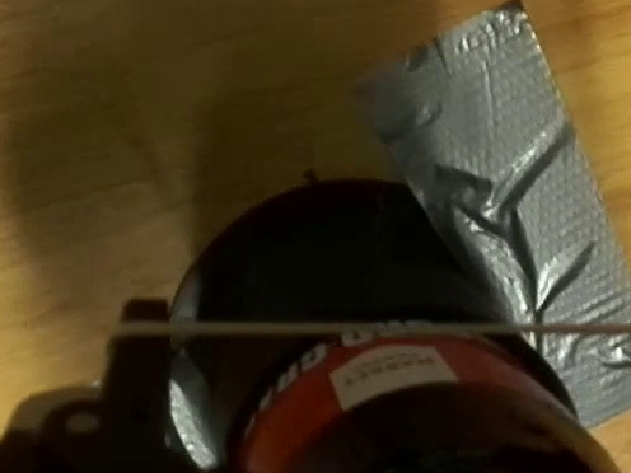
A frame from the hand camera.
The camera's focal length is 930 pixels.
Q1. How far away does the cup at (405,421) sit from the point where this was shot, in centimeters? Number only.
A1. 16.2

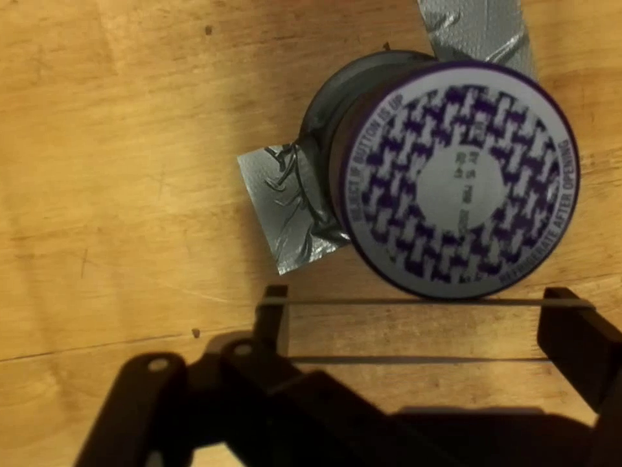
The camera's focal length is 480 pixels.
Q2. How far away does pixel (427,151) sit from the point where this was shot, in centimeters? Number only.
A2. 12.8

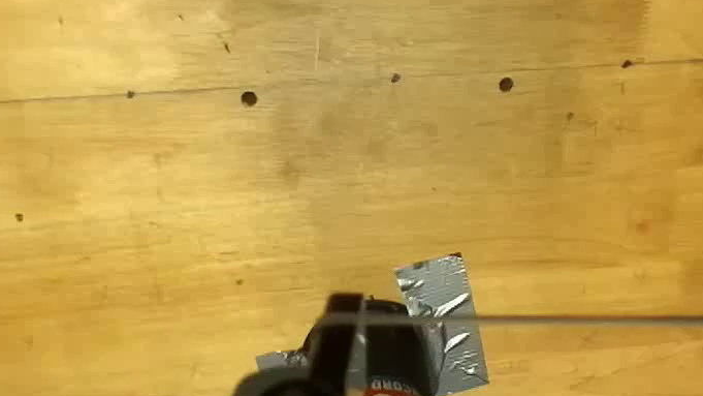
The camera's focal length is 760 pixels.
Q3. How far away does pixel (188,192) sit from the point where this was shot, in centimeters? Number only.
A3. 50.0

